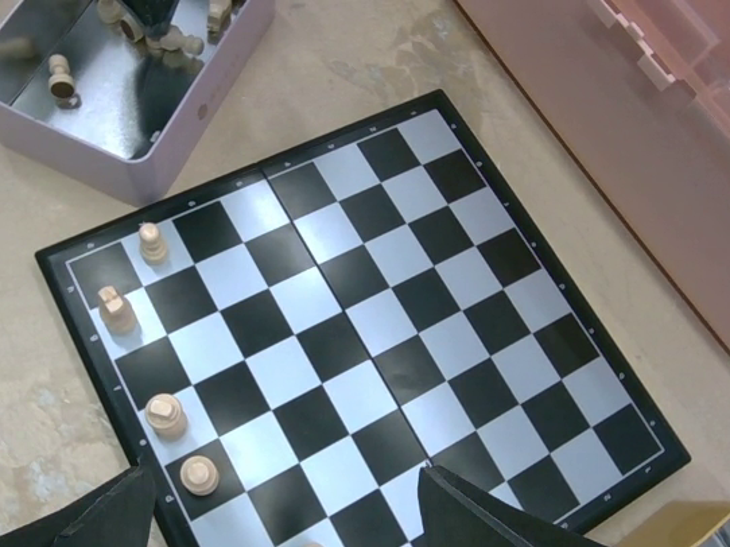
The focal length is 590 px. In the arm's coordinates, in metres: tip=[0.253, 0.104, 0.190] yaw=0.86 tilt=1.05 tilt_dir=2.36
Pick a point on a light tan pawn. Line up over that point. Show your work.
Light tan pawn: at (164, 407)
Going straight down, the gripper lands at: (250, 497)
Gap right in the picture ≈ -0.043 m
Gap up in the picture ≈ 0.042 m
Picture right, in the arm's axes = (cos(yaw), sin(yaw)) = (cos(0.86), sin(0.86)) = (0.652, 0.758)
Picture up, in the arm's axes = (-sin(yaw), cos(yaw)) = (-0.758, 0.652)
Move = gap right × picture right + gap up × picture up = -0.043 × (0.652, 0.758) + 0.042 × (-0.758, 0.652) = (-0.060, -0.005) m
Target = tip + move = (0.253, 0.104) + (-0.060, -0.005) = (0.193, 0.099) m
Length of the move = √((-0.060)² + (-0.005)²) = 0.060 m
Already lined up (within 0.02 m)? 0.060 ≥ 0.02, so no
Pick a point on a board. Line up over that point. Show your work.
Board: at (371, 337)
Going straight down, the gripper lands at: (250, 497)
Gap right in the picture ≈ 0.068 m
Gap up in the picture ≈ 0.089 m
Picture right, in the arm's axes = (cos(yaw), sin(yaw)) = (cos(0.86), sin(0.86)) = (0.652, 0.758)
Picture up, in the arm's axes = (-sin(yaw), cos(yaw)) = (-0.758, 0.652)
Move = gap right × picture right + gap up × picture up = 0.068 × (0.652, 0.758) + 0.089 × (-0.758, 0.652) = (-0.023, 0.110) m
Target = tip + move = (0.253, 0.104) + (-0.023, 0.110) = (0.230, 0.214) m
Length of the move = √((-0.023)² + 0.110²) = 0.112 m
Already lined up (within 0.02 m)? 0.112 ≥ 0.02, so no
